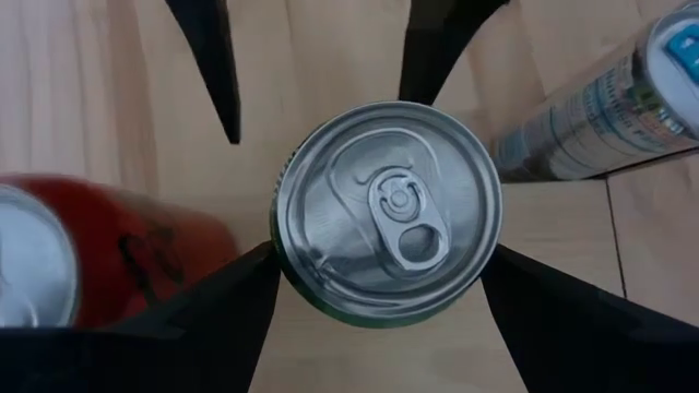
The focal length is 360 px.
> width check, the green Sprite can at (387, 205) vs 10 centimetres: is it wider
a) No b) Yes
a)
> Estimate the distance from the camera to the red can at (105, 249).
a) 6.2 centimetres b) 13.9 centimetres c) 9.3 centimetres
c)
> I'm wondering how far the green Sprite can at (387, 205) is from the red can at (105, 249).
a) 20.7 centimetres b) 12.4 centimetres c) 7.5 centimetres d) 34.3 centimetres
c)
